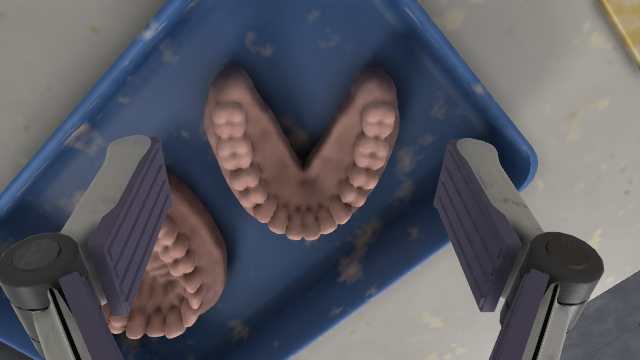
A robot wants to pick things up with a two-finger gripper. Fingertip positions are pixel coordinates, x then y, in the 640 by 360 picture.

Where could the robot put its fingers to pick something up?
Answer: [[207, 178], [418, 107]]

